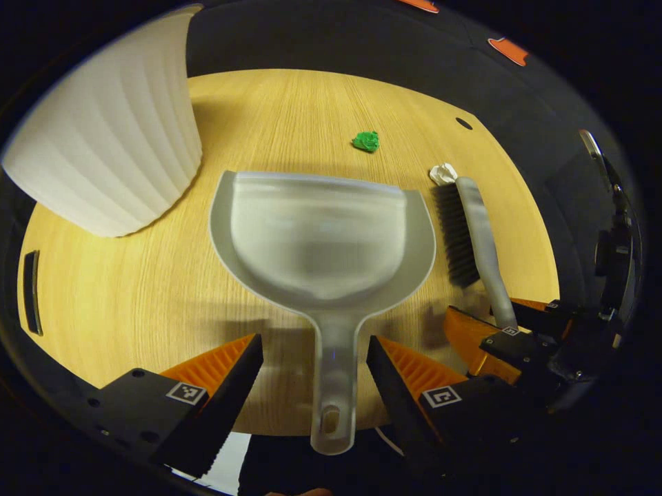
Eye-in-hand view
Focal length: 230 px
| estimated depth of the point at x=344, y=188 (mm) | 216 |
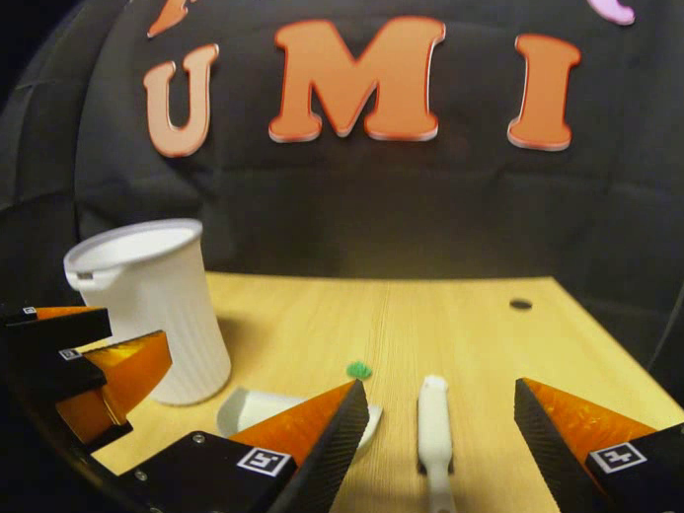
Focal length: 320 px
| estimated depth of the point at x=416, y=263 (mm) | 581 |
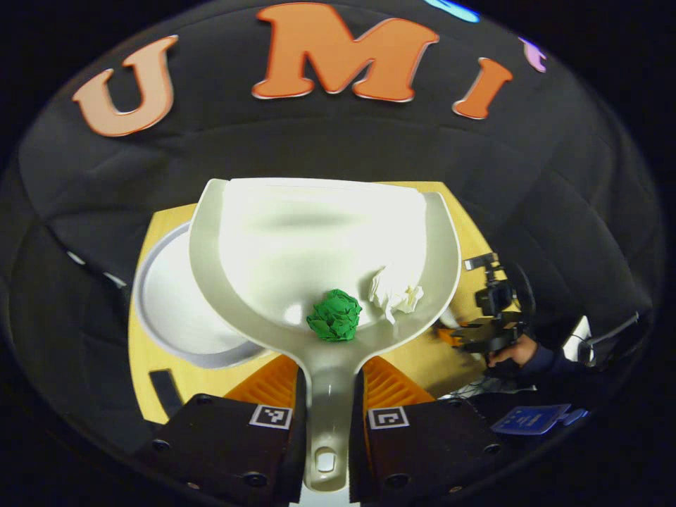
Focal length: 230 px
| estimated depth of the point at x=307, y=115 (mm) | 385 |
